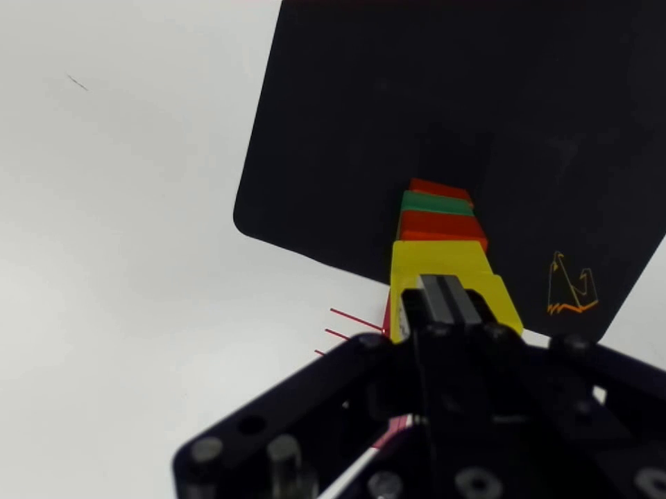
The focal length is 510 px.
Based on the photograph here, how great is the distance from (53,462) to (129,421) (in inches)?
5.05

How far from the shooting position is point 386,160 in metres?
0.432

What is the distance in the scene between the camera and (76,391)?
576 mm

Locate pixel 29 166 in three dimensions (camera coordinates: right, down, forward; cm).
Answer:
(-28.4, -7.8, 48.9)

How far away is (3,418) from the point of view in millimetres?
607

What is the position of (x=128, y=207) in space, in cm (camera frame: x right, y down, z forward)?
(-19.3, -4.0, 48.8)

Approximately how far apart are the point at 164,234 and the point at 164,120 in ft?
0.353

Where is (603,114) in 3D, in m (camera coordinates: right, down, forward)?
(0.215, -0.108, 0.396)

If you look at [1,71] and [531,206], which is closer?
[531,206]

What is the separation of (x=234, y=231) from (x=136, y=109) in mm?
137

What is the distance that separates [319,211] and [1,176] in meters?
0.307

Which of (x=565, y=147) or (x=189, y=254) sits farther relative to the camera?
(x=189, y=254)

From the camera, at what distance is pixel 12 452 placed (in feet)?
2.051

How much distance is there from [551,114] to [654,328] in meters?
0.222

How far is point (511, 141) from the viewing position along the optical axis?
41.2 centimetres

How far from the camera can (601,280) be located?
1.453 feet

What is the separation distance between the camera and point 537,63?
39.0 centimetres

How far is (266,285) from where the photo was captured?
49.4cm

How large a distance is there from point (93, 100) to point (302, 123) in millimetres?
188

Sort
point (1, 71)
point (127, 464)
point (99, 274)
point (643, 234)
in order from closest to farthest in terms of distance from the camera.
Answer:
point (643, 234) < point (1, 71) < point (99, 274) < point (127, 464)

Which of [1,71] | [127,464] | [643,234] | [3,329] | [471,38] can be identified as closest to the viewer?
[471,38]

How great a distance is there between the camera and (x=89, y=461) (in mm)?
612

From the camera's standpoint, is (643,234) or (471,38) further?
(643,234)
